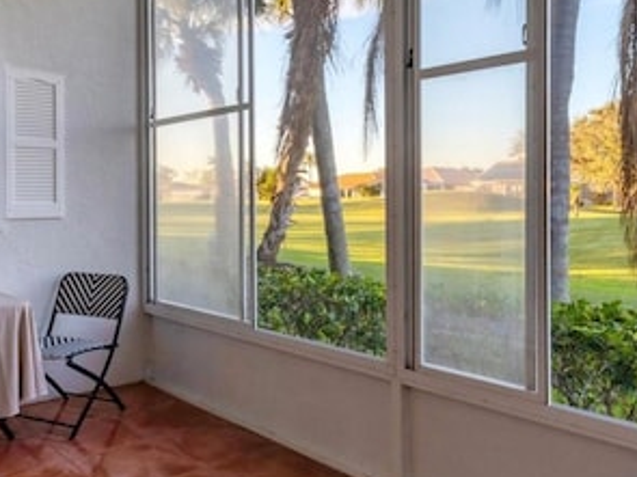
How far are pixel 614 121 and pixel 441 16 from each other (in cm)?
86

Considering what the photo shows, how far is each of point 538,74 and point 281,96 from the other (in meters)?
1.58

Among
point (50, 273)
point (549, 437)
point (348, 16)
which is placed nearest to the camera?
point (549, 437)

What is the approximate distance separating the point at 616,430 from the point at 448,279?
0.84 metres

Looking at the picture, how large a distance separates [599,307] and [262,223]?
1948 millimetres

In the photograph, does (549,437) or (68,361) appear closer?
(549,437)

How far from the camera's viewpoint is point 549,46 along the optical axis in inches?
101

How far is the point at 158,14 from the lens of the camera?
4.50 metres

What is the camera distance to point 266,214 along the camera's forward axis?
153 inches

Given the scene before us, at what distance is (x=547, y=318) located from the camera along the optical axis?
2639 mm

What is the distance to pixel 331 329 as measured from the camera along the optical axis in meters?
3.57

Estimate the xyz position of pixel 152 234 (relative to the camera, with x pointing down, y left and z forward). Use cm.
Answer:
(-4, 123, 464)

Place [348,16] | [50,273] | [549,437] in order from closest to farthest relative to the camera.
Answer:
[549,437] < [348,16] < [50,273]

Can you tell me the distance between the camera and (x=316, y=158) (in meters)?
3.60

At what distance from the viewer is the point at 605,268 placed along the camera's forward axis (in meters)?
2.52

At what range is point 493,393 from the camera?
9.04 feet

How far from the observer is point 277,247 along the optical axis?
387 cm

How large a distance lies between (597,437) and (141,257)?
3230 mm

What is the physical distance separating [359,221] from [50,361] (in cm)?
214

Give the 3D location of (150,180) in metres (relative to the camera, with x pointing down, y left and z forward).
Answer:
(-0.43, 1.25, 4.64)

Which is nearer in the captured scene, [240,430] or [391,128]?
[391,128]

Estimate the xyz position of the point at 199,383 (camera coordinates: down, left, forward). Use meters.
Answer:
(0.95, 0.80, 4.28)

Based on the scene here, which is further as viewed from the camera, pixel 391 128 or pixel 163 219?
pixel 163 219
